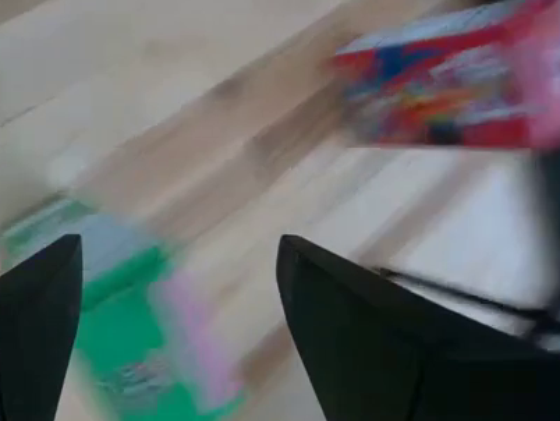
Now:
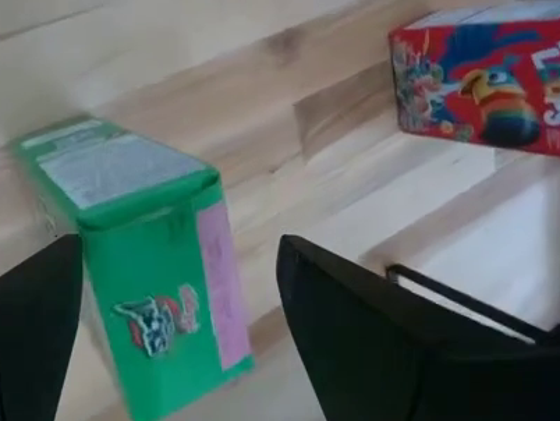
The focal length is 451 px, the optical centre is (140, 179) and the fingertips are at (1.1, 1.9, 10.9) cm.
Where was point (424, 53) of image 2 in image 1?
[360, 73]
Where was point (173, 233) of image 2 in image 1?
[139, 304]
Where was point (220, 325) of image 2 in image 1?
[193, 378]
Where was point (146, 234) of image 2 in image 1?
[118, 308]
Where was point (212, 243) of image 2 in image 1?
[173, 308]
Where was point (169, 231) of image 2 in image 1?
[136, 303]
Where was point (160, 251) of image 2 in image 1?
[130, 322]
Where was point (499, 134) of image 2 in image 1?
[437, 137]
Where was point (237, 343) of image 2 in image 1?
[215, 389]
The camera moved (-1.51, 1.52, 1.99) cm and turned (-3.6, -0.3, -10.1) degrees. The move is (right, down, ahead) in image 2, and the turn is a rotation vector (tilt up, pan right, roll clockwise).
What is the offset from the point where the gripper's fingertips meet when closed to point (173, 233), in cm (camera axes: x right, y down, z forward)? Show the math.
In image 1: (139, 304)
Lens distortion: small
Corrected for the turn = (139, 304) rotated by (3.6, 0.3, 10.1) degrees = (122, 272)
Shift in x = 122 - 173 = -51 px
Pixels from centre = 122 - 140 = -18 px
Depth = (focal length * move right - pixels from centre * move ahead) / shift = (451 * (-1.51) - (-18) * 1.99) / (-51) = (-681.01 - (-35.82)) / (-51) = -645.19 / (-51) = 12.7 cm
Right of the camera = (x - centre x) * depth / focal length = (173 - 140) * 12.7 / 451 = 0.9 cm
Down from the camera = (y - centre y) * depth / focal length = (233 - 179) * 12.7 / 451 = 1.5 cm
From the fingertips = (right, down, depth) - fingertips = (0.9, 1.5, 12.7) - (1.1, 1.9, 10.9) = (-0.2, -0.4, 1.8) cm
Between the fingers? no
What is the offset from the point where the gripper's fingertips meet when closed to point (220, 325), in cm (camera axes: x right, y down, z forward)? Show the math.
In image 1: (193, 378)
Lens distortion: small
Corrected for the turn = (193, 378) rotated by (3.6, 0.3, 10.1) degrees = (162, 351)
Shift in x = 162 - 220 = -58 px
Pixels from centre = 162 - 140 = 22 px
Depth = (focal length * move right - pixels from centre * move ahead) / shift = (451 * (-1.51) - 22 * 1.99) / (-58) = (-681.01 - 43.78) / (-58) = -724.79 / (-58) = 12.5 cm
Right of the camera = (x - centre x) * depth / focal length = (220 - 140) * 12.5 / 451 = 2.2 cm
Down from the camera = (y - centre y) * depth / focal length = (325 - 179) * 12.5 / 451 = 4.0 cm
From the fingertips = (right, down, depth) - fingertips = (2.2, 4.0, 12.5) - (1.1, 1.9, 10.9) = (1.1, 2.1, 1.6) cm
Between the fingers? no
